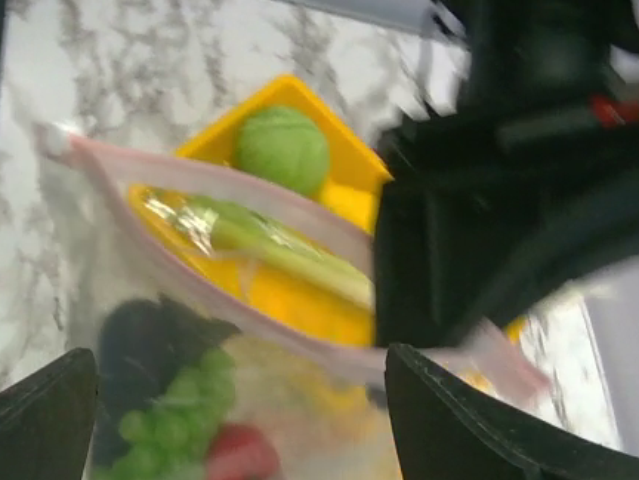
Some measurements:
- hey which is further back, the spot at pixel (623, 363) or the spot at pixel (448, 424)
= spot at pixel (623, 363)
- Which of these two is further from the camera: the spot at pixel (58, 382), the spot at pixel (519, 12)?
= spot at pixel (519, 12)
- Guess how far the spot at pixel (355, 310) is from the lens. Answer in meters. Roughly is fine. Just the number.
= 0.62
- How far off is the spot at pixel (59, 97) from whoever took this picture, in meters? Roughly is fine. Just the number.
= 0.57
- For the log: distance between the spot at pixel (414, 268) and the spot at pixel (59, 97), in meters? Roughly is fine. Just the number.
= 0.49
